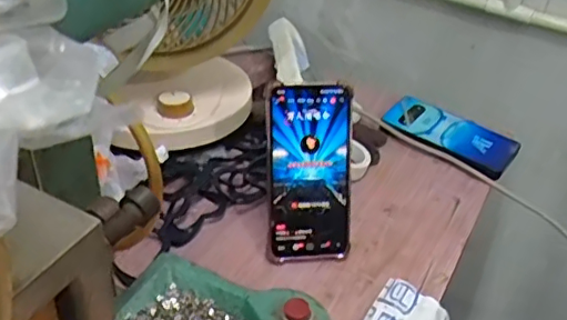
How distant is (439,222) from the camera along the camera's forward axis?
0.654m

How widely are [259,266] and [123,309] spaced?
0.170 m

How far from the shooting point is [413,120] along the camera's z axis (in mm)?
775

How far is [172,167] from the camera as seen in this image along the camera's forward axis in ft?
2.210

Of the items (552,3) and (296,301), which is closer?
(296,301)

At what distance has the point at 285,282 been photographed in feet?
1.945

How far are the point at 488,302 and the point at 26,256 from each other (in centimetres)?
117.9

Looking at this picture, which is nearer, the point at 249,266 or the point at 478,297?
the point at 249,266

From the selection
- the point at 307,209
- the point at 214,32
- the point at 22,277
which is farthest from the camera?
the point at 214,32

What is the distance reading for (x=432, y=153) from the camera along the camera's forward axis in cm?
73.2

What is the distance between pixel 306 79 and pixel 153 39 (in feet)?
1.483

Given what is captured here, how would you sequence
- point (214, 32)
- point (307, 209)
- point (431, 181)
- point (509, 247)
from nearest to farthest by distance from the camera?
1. point (307, 209)
2. point (214, 32)
3. point (431, 181)
4. point (509, 247)

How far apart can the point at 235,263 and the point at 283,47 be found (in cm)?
32.4

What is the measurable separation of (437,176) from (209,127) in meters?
0.267

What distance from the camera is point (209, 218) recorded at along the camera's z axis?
0.628 metres

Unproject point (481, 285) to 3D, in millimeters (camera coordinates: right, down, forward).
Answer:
(385, 243, 1196)

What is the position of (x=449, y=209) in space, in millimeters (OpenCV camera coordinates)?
(182, 54, 674)

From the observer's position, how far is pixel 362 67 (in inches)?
43.64

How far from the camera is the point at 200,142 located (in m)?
0.673

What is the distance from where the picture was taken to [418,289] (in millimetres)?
573

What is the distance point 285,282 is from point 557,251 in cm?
67.2

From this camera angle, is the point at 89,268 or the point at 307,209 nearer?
the point at 89,268

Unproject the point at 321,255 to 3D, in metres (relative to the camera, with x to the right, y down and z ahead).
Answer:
(0.036, 0.091, 0.594)
